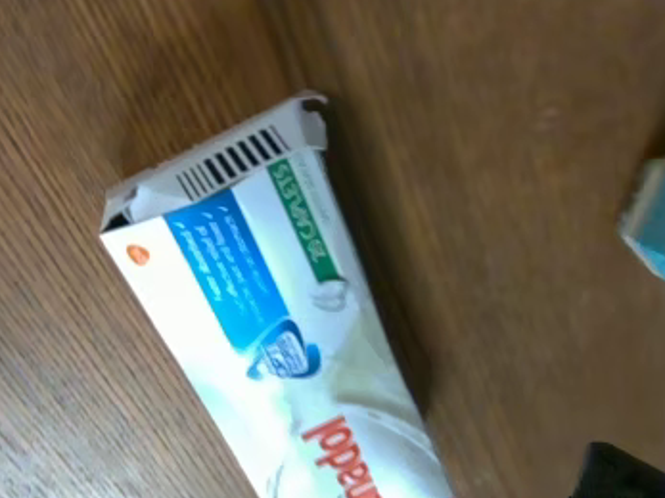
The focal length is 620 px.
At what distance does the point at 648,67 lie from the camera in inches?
7.12

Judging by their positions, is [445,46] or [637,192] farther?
[637,192]

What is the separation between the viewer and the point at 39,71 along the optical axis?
13.2 centimetres

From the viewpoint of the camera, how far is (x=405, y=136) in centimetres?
16.6

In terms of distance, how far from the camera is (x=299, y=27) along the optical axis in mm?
147

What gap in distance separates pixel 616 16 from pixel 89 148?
140 millimetres

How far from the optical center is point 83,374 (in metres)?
0.163

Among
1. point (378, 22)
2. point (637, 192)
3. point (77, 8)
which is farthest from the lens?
point (637, 192)

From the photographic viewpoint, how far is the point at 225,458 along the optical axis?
0.619ft

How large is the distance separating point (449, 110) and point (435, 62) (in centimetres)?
1.3

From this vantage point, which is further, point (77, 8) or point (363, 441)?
point (363, 441)

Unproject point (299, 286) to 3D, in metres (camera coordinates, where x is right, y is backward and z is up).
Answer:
(-0.007, -0.132, -0.008)

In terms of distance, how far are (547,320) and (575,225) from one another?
0.033 meters

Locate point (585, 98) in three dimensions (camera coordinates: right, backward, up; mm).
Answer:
(69, -178, 41)

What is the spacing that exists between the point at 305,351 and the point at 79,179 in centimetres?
6.7

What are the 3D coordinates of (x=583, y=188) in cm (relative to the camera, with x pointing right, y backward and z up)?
(7.3, -19.0, 1.8)

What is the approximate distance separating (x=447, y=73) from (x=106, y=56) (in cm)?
8.4

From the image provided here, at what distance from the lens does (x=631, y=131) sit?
0.187 meters

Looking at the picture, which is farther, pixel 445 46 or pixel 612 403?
pixel 612 403

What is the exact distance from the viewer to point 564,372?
0.218 meters

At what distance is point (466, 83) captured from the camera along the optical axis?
0.166 metres

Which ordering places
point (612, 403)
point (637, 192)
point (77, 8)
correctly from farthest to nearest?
point (612, 403) > point (637, 192) > point (77, 8)
